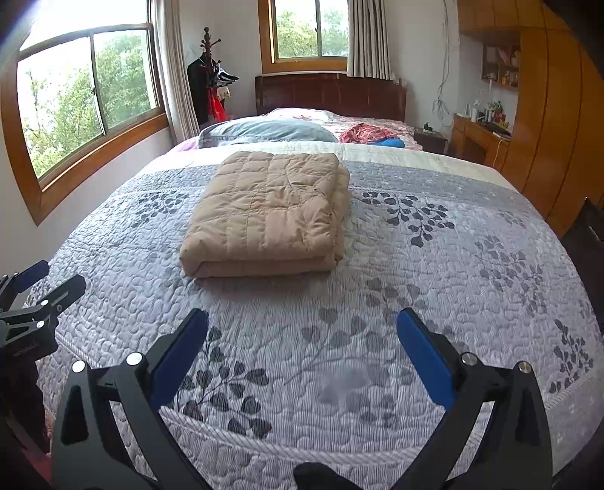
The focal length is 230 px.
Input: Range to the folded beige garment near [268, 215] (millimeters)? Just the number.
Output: 302
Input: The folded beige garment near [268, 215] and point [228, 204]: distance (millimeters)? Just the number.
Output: 71
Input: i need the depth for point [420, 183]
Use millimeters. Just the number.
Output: 514
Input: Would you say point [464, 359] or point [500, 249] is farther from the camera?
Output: point [500, 249]
